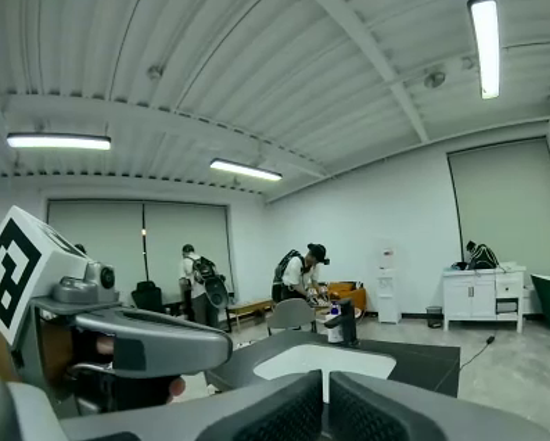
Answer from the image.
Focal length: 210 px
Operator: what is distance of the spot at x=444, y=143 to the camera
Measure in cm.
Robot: 275.4
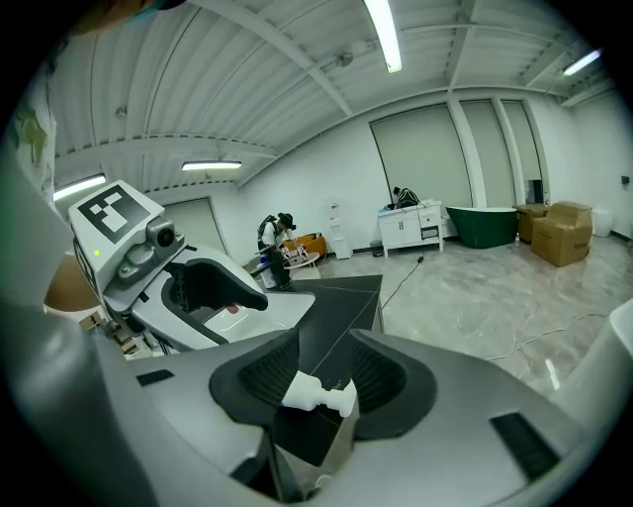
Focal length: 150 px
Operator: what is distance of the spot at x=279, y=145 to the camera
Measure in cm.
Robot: 310.8
